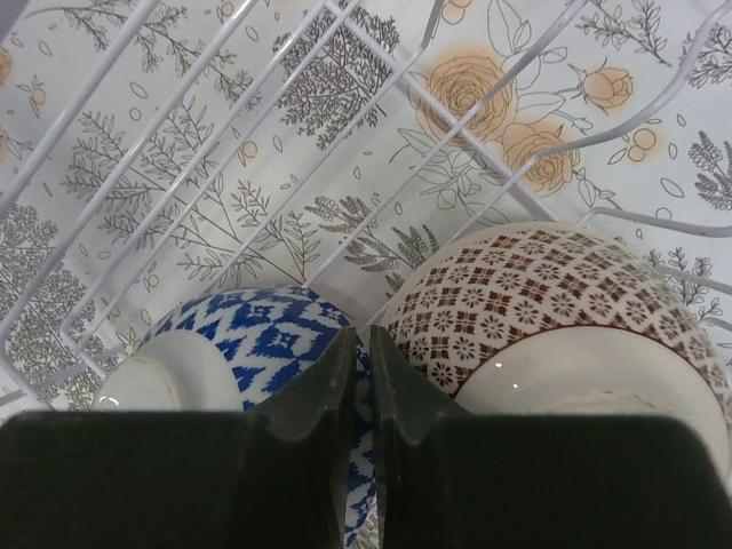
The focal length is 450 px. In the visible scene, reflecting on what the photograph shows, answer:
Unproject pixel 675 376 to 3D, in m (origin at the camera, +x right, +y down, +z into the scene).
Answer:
(0.071, 0.022, 0.103)

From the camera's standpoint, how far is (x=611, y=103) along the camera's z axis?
183 millimetres

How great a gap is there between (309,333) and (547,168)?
0.122m

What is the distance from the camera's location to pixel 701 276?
0.607ft

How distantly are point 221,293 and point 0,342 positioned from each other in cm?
16.9

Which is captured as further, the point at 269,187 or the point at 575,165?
the point at 269,187

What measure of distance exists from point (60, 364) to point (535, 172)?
0.261 meters

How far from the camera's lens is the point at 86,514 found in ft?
0.099

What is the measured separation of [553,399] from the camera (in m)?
0.100

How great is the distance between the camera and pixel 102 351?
0.775 feet

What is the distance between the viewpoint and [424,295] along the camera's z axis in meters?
0.141

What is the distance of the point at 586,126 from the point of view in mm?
186

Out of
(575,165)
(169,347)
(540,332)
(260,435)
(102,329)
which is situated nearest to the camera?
(260,435)

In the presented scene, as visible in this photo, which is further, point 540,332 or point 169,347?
point 169,347

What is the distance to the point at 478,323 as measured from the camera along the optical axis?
0.120 m

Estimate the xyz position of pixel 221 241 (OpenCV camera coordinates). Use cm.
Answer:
(-7.1, -1.8, 21.8)

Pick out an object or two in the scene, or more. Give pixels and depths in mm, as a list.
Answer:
- blue bowl [246, 336]: 144 mm

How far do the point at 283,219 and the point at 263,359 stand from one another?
9.0cm
